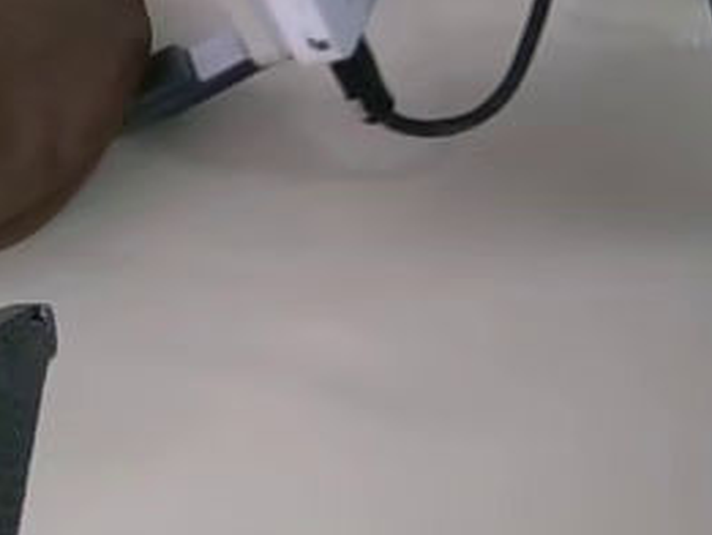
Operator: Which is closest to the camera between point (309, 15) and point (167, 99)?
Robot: Point (309, 15), by the look of it.
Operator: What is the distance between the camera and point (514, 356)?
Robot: The camera is 0.328 m from point (514, 356).
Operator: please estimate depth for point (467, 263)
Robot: Roughly 0.347 m.
